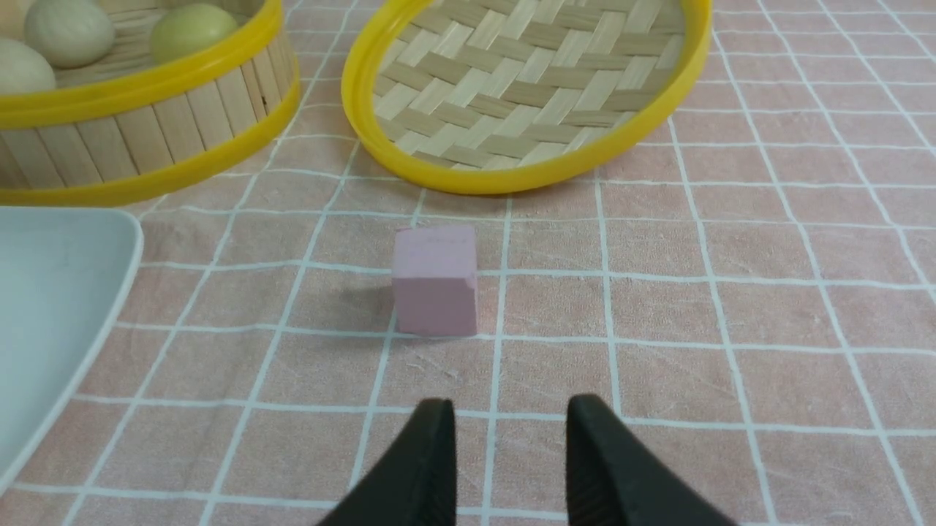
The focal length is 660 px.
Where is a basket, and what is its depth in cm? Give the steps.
Location: (515, 88)
Opposite edges: (342, 97), (684, 97)
Size in the image = 684 − 342 = 342 px
Actual size ≈ 21.0 cm
Distance from the camera = focal length × actual size ÷ size in the image = 660 × 21.0 ÷ 342 = 40.5 cm
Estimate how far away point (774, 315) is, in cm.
29.8
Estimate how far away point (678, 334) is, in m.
0.29
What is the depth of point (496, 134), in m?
0.40
